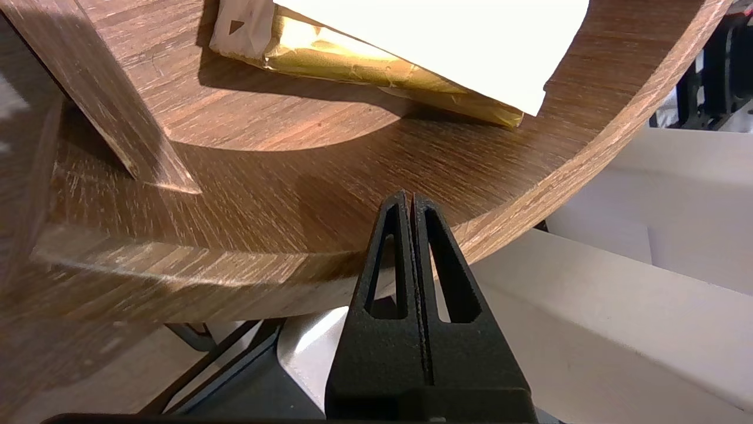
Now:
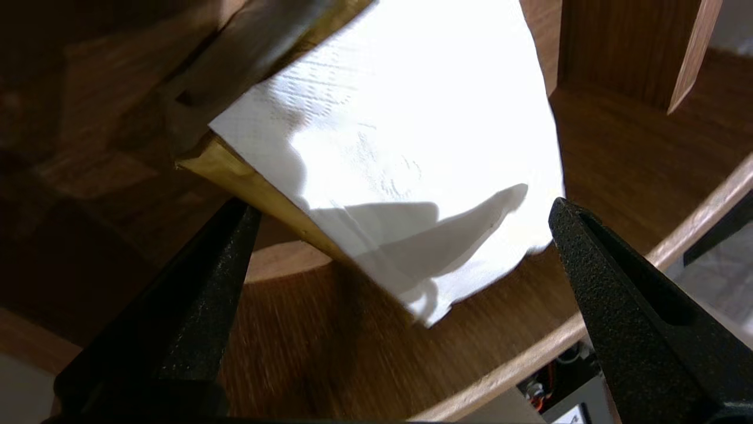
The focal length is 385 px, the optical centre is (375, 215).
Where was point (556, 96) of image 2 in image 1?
hidden
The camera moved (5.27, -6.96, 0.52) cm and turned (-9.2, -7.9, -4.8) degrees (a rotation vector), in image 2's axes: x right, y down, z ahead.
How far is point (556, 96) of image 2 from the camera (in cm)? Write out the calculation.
Same point in image 1: hidden, so can't triangulate
Depth ≈ 23.2 cm
